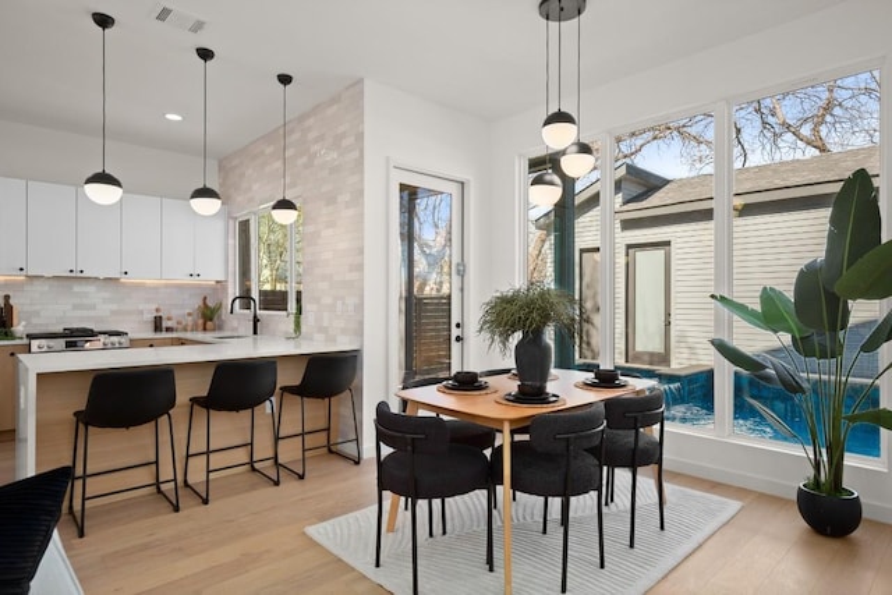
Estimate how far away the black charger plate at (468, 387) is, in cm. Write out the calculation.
Edge pixels: (441, 385), (489, 386)
Real size ~ 27.1 cm
Apparent size = sqrt((489 - 441)**2 + (386 - 385)**2) = 48 px
Focal length ~ 530 px
Distance = focal length * real size / apparent size = 530 * 27.1 / 48 = 299.2 cm
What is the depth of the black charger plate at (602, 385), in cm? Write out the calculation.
Edge pixels: (581, 383), (628, 384)
Real size ~ 27.5 cm
Apparent size = sqrt((628 - 581)**2 + (384 - 383)**2) = 47 px
Distance = focal length * real size / apparent size = 530 * 27.5 / 47 = 310.1 cm
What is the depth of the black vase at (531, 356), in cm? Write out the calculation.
Edge pixels: (534, 329), (534, 383)
Real size ~ 29.1 cm
Apparent size = 383 - 329 = 54 px
Distance = focal length * real size / apparent size = 530 * 29.1 / 54 = 285.6 cm
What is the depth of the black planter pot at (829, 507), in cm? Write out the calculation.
Edge pixels: (797, 509), (862, 509)
Real size ~ 35.2 cm
Apparent size = 862 - 797 = 65 px
Distance = focal length * real size / apparent size = 530 * 35.2 / 65 = 287.0 cm
